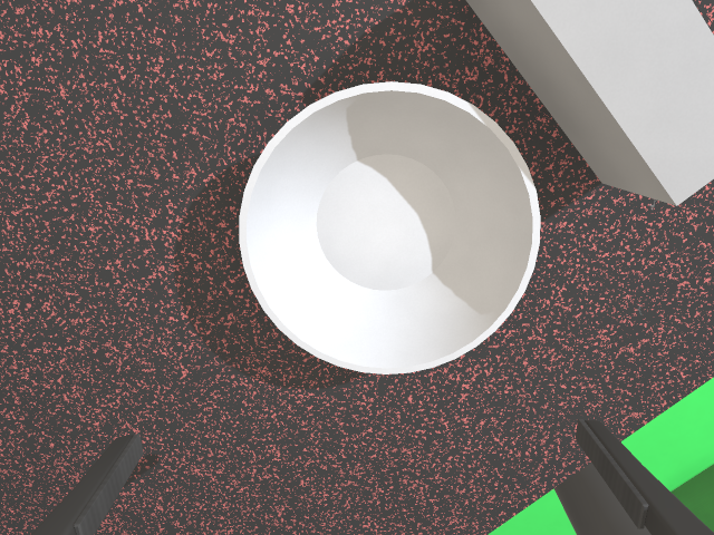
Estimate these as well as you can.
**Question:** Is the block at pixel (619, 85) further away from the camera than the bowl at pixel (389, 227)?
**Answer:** Nope.

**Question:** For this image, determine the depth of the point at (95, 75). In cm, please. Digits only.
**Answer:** 20.5

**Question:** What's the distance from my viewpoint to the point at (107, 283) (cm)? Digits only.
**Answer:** 23.5

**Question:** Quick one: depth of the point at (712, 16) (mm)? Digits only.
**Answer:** 192

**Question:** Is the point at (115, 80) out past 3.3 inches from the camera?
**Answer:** Yep.

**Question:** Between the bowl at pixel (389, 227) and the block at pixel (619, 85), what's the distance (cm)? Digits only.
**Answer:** 10.4

